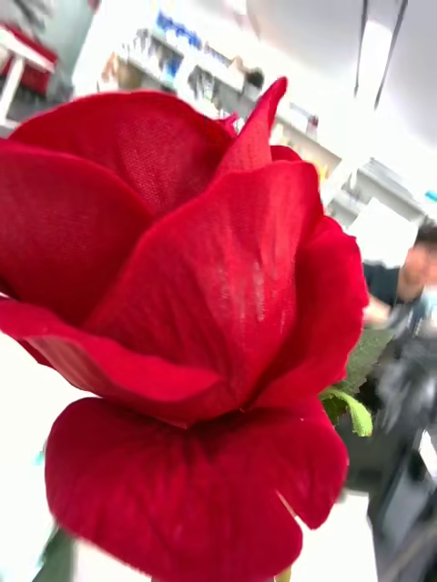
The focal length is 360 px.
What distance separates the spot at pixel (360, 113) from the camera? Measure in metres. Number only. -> 5.09
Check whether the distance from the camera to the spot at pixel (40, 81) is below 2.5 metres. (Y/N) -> N
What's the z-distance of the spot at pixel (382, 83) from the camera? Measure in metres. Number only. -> 4.36
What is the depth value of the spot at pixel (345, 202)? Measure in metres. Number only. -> 5.37
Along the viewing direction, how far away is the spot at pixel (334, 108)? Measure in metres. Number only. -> 5.19
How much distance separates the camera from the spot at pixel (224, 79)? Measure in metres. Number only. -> 5.40
